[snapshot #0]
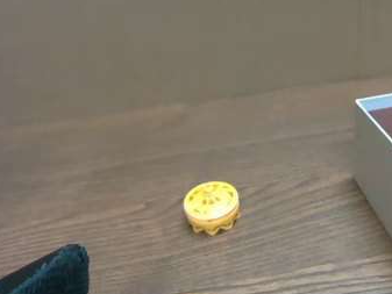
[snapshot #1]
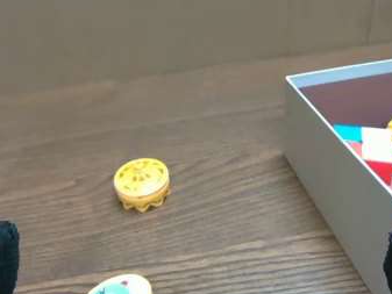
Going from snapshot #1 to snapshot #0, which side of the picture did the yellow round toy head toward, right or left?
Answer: Right.
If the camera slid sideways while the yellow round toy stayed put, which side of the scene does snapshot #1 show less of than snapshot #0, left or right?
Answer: Left.
